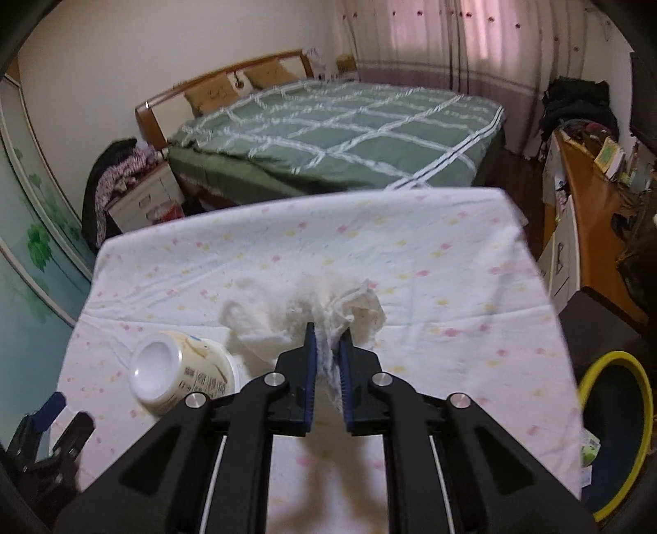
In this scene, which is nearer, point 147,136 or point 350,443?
point 350,443

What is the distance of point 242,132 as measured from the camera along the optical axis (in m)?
1.24

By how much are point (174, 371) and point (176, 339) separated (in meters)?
0.03

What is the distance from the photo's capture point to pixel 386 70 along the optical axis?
2.22m

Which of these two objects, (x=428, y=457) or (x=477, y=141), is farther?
(x=477, y=141)

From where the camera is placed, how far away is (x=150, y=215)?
152.9 cm

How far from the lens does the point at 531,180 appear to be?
62.16 inches

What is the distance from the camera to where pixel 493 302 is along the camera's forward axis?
0.601 ft

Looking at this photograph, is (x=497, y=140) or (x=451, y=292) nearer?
(x=451, y=292)

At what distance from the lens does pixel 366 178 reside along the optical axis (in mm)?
661

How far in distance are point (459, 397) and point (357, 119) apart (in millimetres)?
1283

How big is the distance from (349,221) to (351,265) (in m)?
0.05

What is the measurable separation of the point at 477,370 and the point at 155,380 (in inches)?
9.12

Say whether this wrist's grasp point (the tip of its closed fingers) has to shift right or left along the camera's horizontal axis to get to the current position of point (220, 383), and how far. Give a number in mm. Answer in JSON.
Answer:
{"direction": "left", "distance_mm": 78}

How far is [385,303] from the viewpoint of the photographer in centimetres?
20.5

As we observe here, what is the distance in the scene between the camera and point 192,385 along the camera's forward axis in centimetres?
13.8

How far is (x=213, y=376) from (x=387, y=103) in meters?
1.65

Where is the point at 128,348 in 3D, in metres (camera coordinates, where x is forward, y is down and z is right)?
(0.207, 0.090, -0.221)

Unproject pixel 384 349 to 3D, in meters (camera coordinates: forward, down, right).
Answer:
(0.180, 0.061, 0.044)

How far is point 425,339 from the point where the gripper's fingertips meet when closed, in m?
0.09

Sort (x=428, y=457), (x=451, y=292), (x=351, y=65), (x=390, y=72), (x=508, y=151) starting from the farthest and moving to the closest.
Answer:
(x=351, y=65)
(x=390, y=72)
(x=508, y=151)
(x=451, y=292)
(x=428, y=457)

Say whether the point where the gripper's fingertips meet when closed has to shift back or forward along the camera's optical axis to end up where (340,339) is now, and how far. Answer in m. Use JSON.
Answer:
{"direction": "back", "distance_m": 0.022}

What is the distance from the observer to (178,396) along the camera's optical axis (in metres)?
0.13

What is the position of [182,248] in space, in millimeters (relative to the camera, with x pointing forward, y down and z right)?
(279, -25, -180)

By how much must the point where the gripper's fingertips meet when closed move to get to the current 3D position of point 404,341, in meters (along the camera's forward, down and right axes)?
(0.052, 0.020, 0.059)

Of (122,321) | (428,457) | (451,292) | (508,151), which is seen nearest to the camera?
(428,457)

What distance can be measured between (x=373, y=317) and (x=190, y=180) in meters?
1.70
